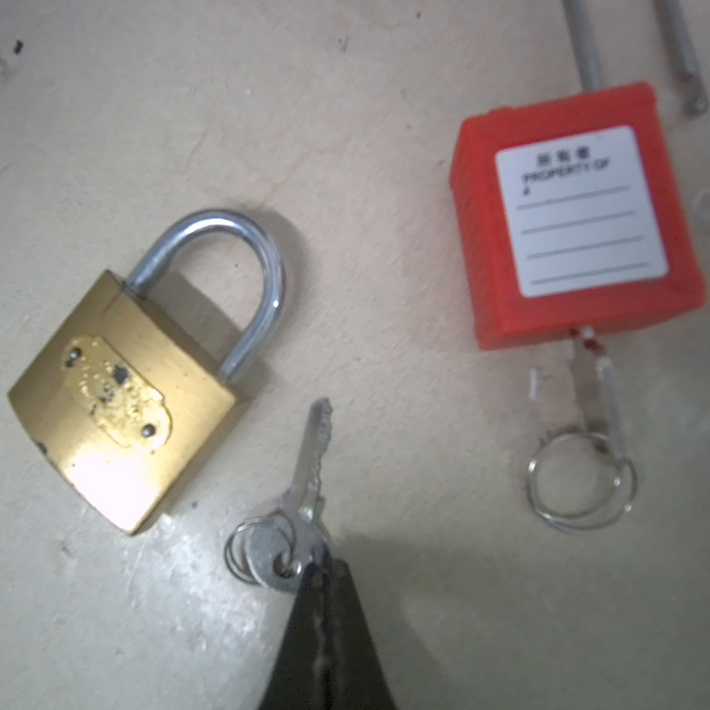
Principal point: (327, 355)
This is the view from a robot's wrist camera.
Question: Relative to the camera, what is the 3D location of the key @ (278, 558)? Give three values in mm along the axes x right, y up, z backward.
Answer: -12, -46, -100

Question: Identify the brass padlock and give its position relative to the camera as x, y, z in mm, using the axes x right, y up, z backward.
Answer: -47, -9, -94

